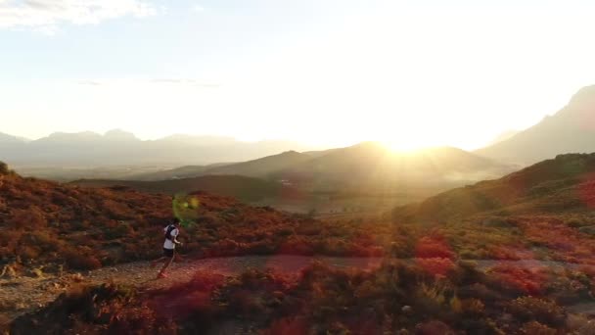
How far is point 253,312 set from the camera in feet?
44.6

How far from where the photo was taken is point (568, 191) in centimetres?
5041

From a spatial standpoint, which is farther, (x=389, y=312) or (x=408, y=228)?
(x=408, y=228)

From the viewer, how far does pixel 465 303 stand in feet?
44.2

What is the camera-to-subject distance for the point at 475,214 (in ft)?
171

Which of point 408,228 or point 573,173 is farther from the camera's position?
point 573,173

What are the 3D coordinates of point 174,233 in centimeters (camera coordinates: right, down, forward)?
(-460, 248, 1675)

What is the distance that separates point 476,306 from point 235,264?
32.4 feet

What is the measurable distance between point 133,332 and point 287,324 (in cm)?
411

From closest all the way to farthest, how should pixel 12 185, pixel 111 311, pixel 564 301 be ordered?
pixel 111 311 → pixel 564 301 → pixel 12 185

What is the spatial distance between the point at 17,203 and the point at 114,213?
519cm

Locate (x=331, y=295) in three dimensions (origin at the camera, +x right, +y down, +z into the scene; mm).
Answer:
(1068, 4040, 14141)

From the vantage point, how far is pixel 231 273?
1736 cm

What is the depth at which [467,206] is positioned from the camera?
56000 millimetres

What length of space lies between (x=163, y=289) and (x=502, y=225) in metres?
29.3

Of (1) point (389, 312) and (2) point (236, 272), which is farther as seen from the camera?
(2) point (236, 272)

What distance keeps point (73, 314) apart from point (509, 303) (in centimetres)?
1274

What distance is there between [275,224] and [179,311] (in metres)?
17.7

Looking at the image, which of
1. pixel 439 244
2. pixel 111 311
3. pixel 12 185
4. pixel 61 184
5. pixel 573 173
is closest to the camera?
pixel 111 311

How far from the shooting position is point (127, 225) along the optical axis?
2497 cm

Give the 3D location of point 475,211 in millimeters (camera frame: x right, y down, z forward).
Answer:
(21532, 5279, 54188)

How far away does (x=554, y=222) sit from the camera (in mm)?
34938

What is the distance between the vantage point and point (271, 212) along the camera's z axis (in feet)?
128
